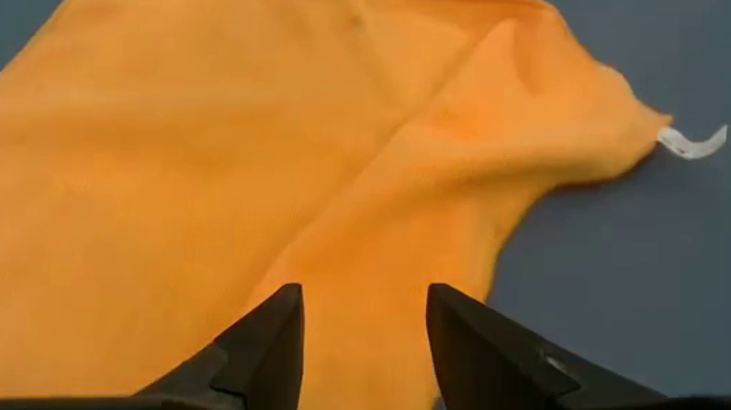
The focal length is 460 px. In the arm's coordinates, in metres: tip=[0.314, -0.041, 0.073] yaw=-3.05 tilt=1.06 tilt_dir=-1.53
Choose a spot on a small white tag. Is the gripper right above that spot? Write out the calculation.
Small white tag: pixel (692, 150)
Where the gripper would land: (336, 401)
Gap right in the image: about 0.202 m
Gap up in the image: about 0.141 m
Image right, in the arm's axes = (cos(yaw), sin(yaw)) = (cos(-3.05), sin(-3.05)) = (-0.996, -0.091)
Image up, in the arm's axes = (-sin(yaw), cos(yaw)) = (0.091, -0.996)
Move = gap right * image right + gap up * image up = 0.202 * (-0.996, -0.091) + 0.141 * (0.091, -0.996) = (-0.188, -0.159) m
Target = tip + move = (0.314, -0.041) + (-0.188, -0.159) = (0.126, -0.200) m
Length of the move = sqrt((-0.188)^2 + (-0.159)^2) = 0.246 m
Lined up (within 0.02 m)? 0.246 >= 0.02, so no
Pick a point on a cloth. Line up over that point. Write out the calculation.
Cloth: pixel (249, 131)
Where the gripper would land: (336, 401)
Gap right in the image: about -0.042 m
Gap up in the image: about 0.116 m
Image right, in the arm's axes = (cos(yaw), sin(yaw)) = (cos(-3.05), sin(-3.05)) = (-0.996, -0.091)
Image up, in the arm's axes = (-sin(yaw), cos(yaw)) = (0.091, -0.996)
Move = gap right * image right + gap up * image up = -0.042 * (-0.996, -0.091) + 0.116 * (0.091, -0.996) = (0.052, -0.112) m
Target = tip + move = (0.314, -0.041) + (0.052, -0.112) = (0.366, -0.153) m
Length of the move = sqrt(0.052^2 + (-0.112)^2) = 0.123 m
Lined up already (within 0.02 m)? 0.123 >= 0.02, so no
